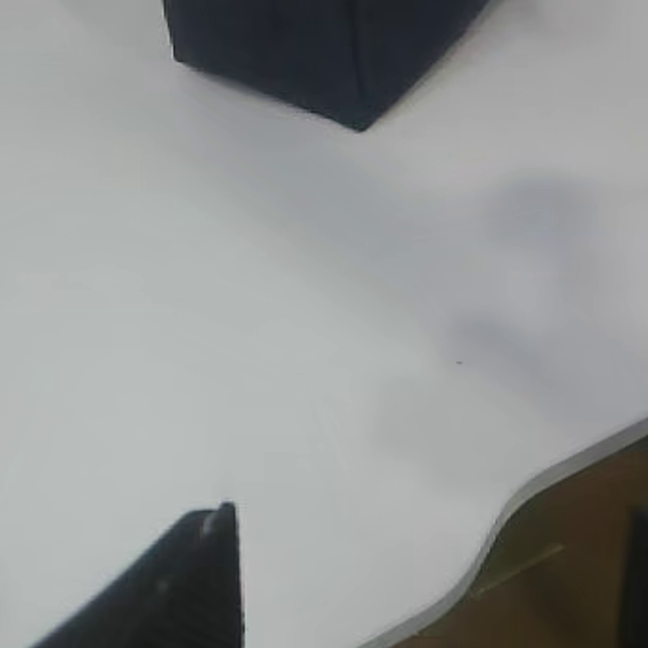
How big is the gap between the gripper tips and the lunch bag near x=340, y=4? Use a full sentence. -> Distance from the claw tips to the lunch bag near x=340, y=4 is estimated at 34.3 cm.
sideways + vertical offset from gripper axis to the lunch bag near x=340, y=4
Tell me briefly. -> Shift 4.0 cm left and 6.6 cm up.
